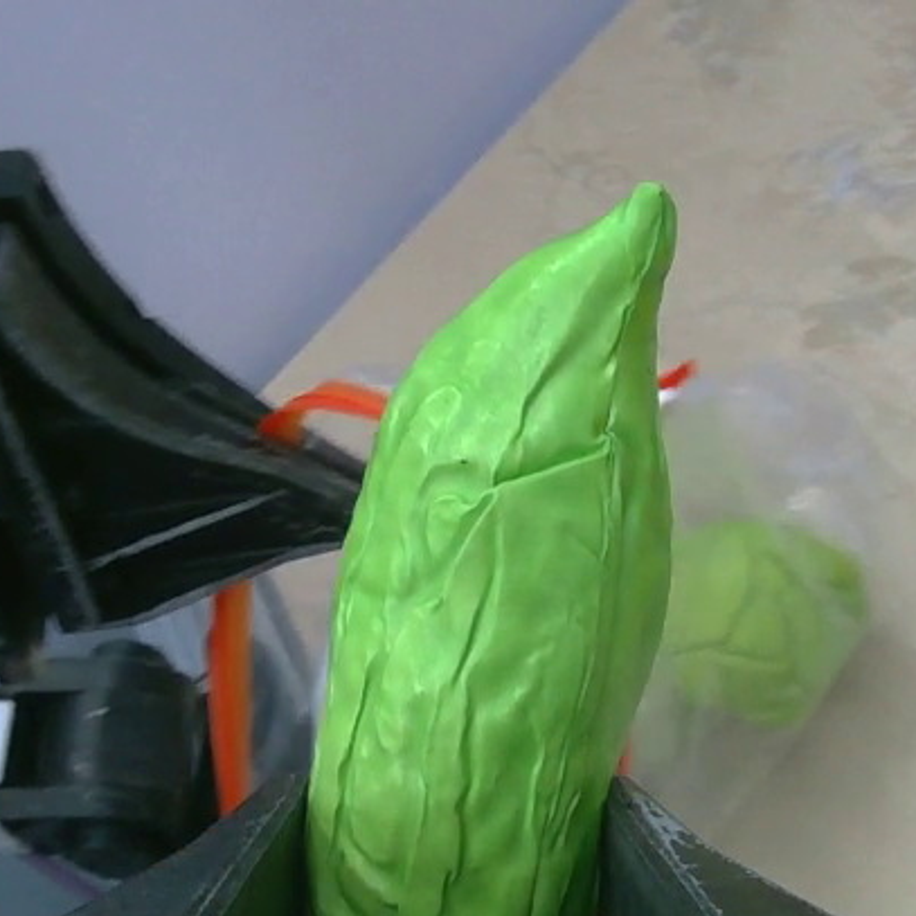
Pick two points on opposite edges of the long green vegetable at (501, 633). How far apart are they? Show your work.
Physical size ≈ 4.2 cm
Opposite edges: (335, 608), (651, 656)
Apparent size = √((651 - 335)² + (656 - 608)²) = 320 px
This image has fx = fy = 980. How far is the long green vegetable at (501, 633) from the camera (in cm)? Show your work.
Depth = focal length · physical size / apparent size = 980 · 4.2 / 320 = 12.9 cm
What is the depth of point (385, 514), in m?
0.127
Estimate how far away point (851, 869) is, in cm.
34.1
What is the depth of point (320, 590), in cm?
55.0
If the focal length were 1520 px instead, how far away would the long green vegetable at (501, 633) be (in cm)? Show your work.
Depth = focal length · physical size / apparent size = 1520 · 4.2 / 320 = 19.9 cm
